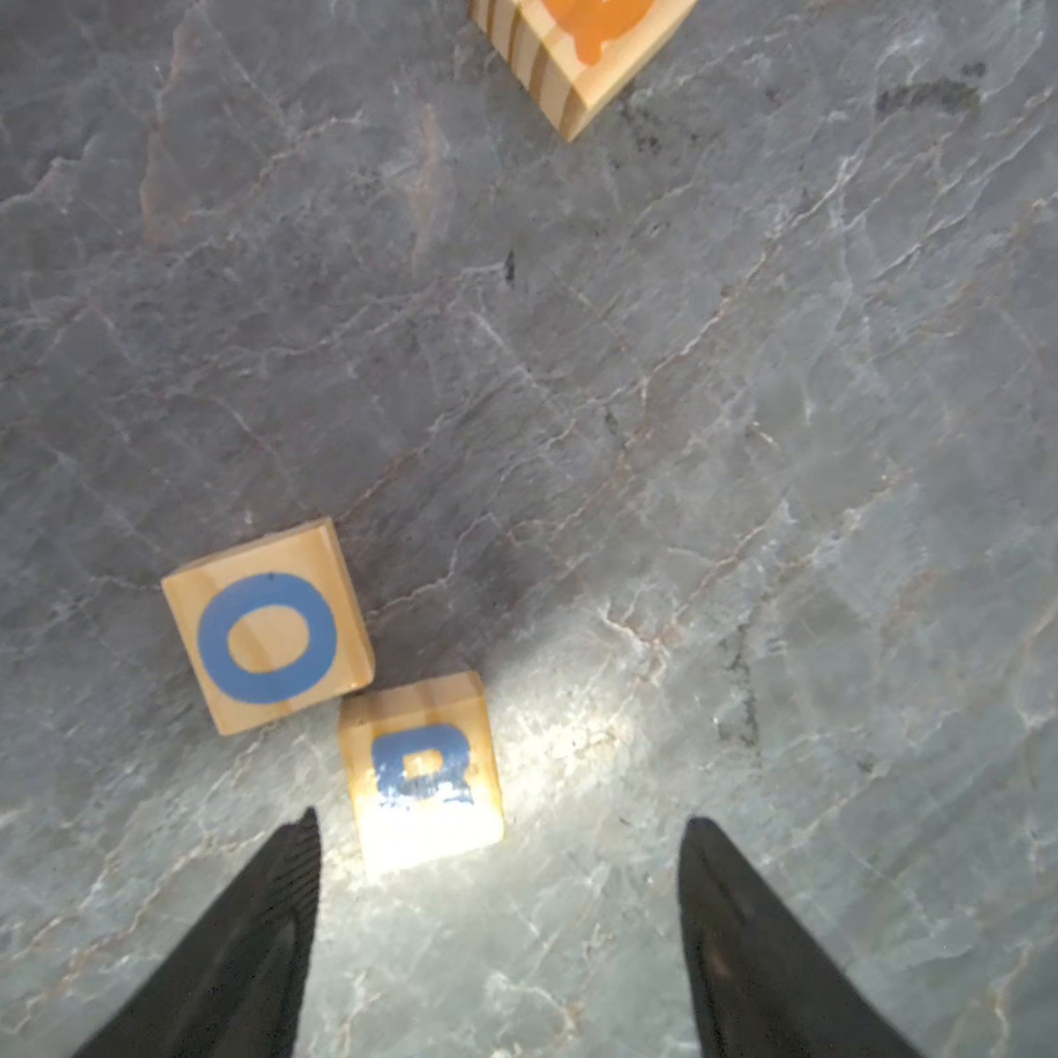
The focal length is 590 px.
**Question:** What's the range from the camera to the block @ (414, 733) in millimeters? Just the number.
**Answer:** 116

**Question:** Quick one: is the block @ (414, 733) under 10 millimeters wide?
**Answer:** no

